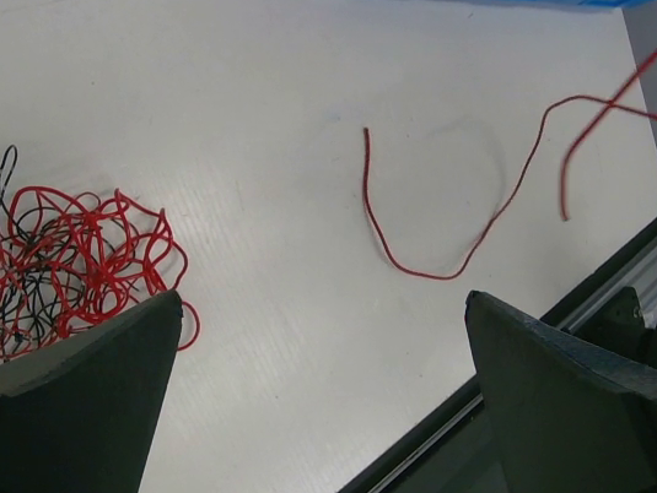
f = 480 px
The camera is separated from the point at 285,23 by 40.0 centimetres.
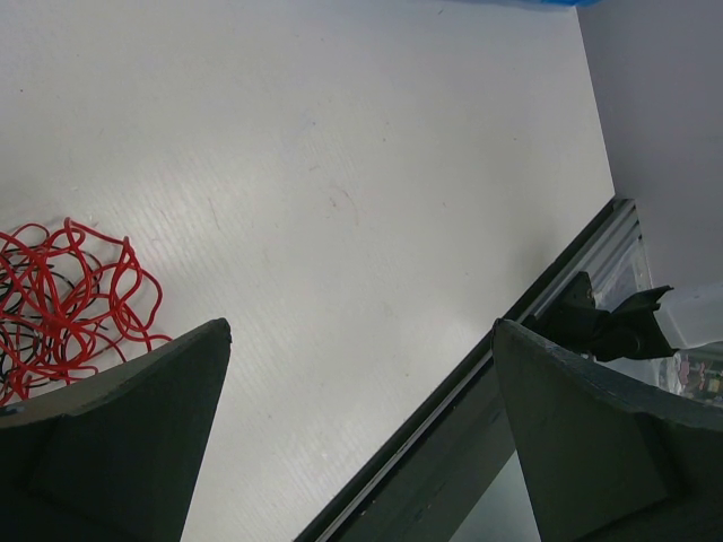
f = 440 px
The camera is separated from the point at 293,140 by 36.0 centimetres.
